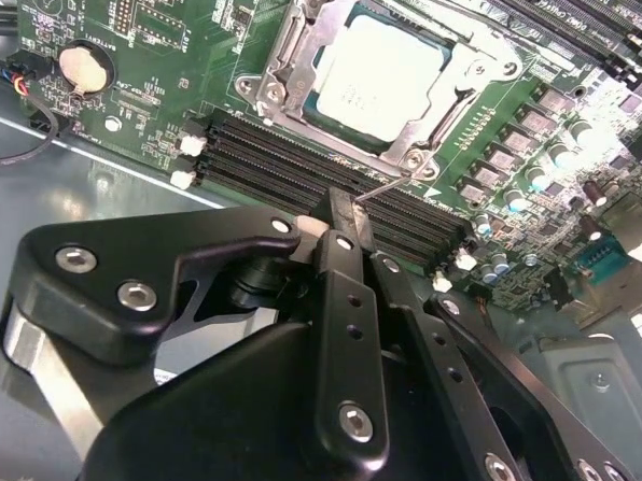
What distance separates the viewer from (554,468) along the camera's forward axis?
0.081m

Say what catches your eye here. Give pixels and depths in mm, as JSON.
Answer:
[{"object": "motherboard", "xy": [162, 43], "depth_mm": 176}]

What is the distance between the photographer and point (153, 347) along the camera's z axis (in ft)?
0.226

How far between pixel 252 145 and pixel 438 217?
10.3 cm

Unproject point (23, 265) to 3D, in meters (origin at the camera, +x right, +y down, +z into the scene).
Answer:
(-0.046, 0.004, 0.065)

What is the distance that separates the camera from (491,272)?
0.794 feet

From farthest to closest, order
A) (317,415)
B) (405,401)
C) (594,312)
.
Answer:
(594,312) > (405,401) > (317,415)

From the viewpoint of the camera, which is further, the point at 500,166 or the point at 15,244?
the point at 500,166

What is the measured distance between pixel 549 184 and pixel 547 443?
6.13 inches

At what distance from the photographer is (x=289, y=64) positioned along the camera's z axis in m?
0.172

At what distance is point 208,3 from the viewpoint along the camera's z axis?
0.165 m

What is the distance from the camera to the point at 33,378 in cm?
7.2

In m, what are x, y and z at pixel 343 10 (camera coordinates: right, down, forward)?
(0.008, -0.086, 0.157)

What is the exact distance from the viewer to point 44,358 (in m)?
0.067

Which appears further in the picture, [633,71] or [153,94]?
[153,94]

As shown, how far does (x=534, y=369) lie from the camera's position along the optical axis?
0.219m

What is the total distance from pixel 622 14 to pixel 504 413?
0.151 meters

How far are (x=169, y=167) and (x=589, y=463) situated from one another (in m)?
0.204
